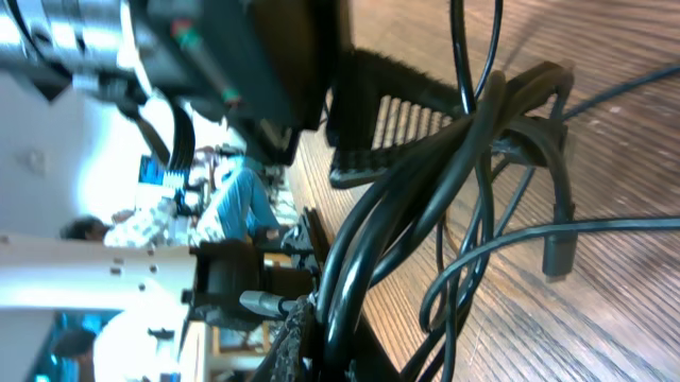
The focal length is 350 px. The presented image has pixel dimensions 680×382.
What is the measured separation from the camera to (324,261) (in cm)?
44.3

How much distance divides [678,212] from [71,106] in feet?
12.954

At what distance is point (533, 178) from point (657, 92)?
0.232 feet

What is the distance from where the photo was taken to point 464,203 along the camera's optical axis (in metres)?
0.262

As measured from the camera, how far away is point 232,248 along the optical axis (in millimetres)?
362

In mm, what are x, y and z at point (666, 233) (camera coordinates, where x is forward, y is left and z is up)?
(151, -146, -20)

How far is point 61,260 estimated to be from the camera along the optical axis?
298 millimetres

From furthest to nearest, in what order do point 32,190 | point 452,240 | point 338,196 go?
point 32,190
point 338,196
point 452,240

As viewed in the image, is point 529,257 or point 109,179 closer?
point 529,257

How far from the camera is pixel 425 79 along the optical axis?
0.153 meters

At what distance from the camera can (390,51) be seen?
41.5cm

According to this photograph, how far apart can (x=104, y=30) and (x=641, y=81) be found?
23.1 cm

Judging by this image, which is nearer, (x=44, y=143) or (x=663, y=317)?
(x=663, y=317)

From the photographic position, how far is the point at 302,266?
1.505 ft

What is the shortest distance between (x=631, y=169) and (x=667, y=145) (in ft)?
0.053

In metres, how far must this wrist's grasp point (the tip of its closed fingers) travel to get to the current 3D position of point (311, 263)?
0.351

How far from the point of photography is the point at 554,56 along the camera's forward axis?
8.51 inches

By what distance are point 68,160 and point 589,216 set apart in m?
3.892

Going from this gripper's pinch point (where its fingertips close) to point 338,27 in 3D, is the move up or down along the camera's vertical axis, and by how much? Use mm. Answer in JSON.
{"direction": "up", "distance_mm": 95}

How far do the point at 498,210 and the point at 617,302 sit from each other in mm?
84

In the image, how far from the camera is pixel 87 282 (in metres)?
0.302

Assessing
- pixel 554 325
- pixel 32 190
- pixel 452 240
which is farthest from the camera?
pixel 32 190

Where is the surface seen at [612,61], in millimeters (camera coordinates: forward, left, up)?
(185, -149, 70)

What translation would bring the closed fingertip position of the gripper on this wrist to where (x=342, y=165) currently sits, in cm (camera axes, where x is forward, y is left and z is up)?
(5.5, -0.3, 4.5)

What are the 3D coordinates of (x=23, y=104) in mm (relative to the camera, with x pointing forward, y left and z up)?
(2936, 2694, 730)

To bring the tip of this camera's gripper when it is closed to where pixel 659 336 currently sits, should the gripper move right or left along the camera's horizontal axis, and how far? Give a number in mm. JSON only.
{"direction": "right", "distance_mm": 139}

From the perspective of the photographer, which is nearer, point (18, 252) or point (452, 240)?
point (452, 240)
